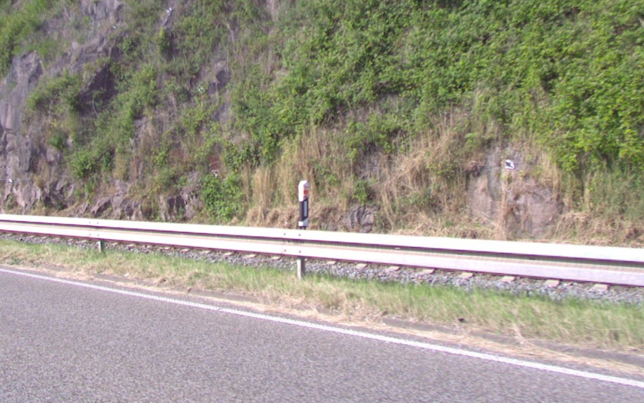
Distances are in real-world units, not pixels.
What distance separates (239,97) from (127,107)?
502 centimetres

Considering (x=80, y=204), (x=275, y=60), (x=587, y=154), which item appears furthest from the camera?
(x=80, y=204)

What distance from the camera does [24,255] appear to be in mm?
9777

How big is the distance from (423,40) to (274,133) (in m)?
4.78

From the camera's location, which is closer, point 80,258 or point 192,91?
point 80,258

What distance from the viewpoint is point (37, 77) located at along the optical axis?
24.8m

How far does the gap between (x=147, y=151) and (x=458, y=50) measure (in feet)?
35.6

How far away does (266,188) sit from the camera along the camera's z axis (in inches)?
693

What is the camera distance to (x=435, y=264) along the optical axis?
6474 millimetres

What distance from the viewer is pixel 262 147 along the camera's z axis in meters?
17.4

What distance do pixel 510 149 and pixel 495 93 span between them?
4.57 feet

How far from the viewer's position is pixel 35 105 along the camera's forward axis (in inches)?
931

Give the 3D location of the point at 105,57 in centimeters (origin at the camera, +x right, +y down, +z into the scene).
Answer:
(-842, -545, 2221)

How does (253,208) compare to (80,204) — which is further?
(80,204)

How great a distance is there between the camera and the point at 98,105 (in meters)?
22.3

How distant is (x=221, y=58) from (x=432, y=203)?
9.01 meters

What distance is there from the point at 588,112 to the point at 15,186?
22090mm

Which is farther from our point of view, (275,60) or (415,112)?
(275,60)

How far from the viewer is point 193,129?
1982 centimetres

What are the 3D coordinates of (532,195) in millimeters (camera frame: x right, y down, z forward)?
(4516, -156, 14138)

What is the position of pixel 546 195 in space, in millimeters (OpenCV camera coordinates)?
(4738, -150, 13966)

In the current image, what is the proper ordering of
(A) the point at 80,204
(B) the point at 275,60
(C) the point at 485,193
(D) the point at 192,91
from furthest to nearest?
(A) the point at 80,204, (D) the point at 192,91, (B) the point at 275,60, (C) the point at 485,193

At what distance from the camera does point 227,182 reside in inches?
725
